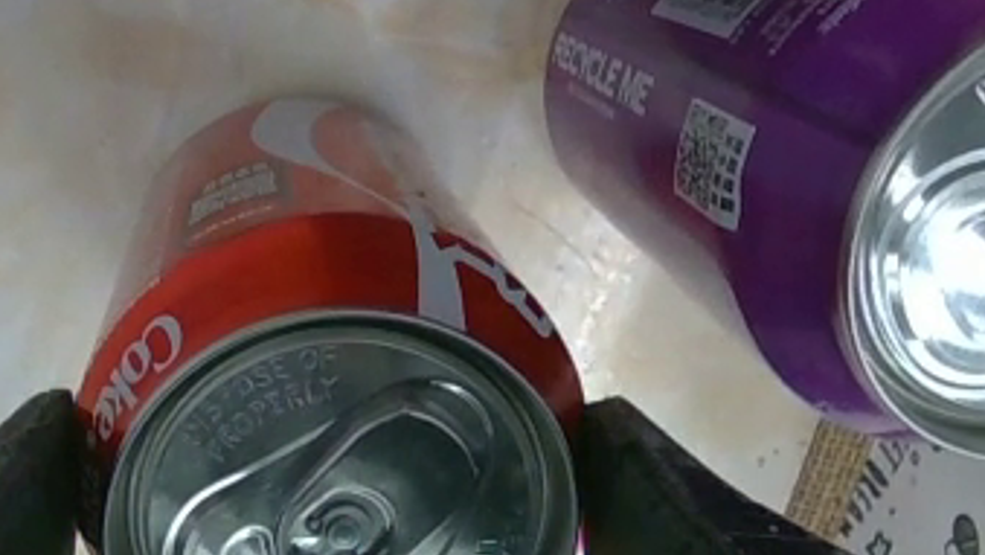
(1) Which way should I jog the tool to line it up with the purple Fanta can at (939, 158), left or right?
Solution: right
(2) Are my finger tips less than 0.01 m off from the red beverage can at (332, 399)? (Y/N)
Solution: N
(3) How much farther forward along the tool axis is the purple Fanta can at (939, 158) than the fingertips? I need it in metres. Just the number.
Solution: 0.007
